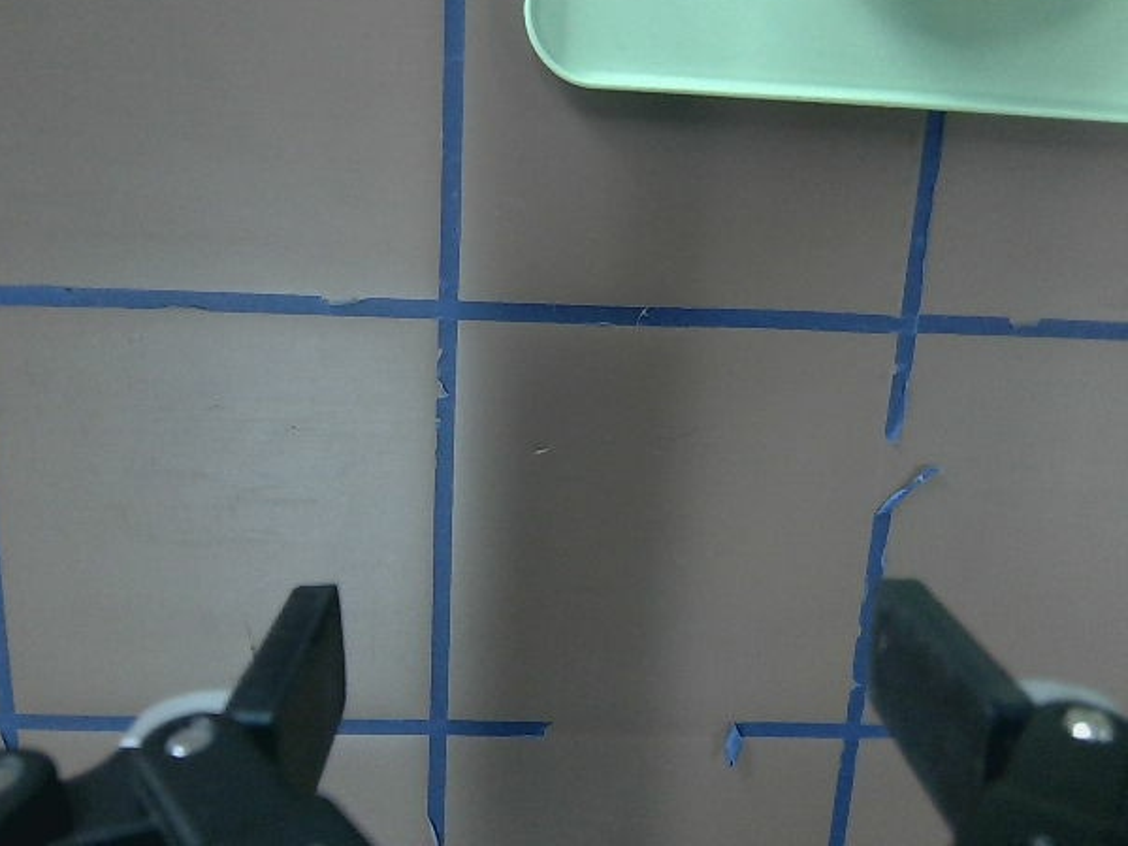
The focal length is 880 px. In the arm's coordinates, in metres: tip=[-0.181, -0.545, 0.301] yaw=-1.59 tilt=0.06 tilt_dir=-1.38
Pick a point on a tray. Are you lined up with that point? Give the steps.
Tray: at (812, 21)
Going straight down, the gripper lands at: (540, 353)
Gap right in the picture ≈ 0.133 m
Gap up in the picture ≈ 0.161 m
Picture right, in the arm's axes = (cos(yaw), sin(yaw)) = (cos(-1.59), sin(-1.59)) = (-0.019, -1.000)
Picture up, in the arm's axes = (-sin(yaw), cos(yaw)) = (1.000, -0.019)
Move = gap right × picture right + gap up × picture up = 0.133 × (-0.019, -1.000) + 0.161 × (1.000, -0.019) = (0.158, -0.136) m
Goal = tip + move = (-0.181, -0.545) + (0.158, -0.136) = (-0.023, -0.681) m
Length of the move = √(0.158² + (-0.136)²) = 0.208 m
Lined up (within 0.02 m)? 0.208 ≥ 0.02, so no
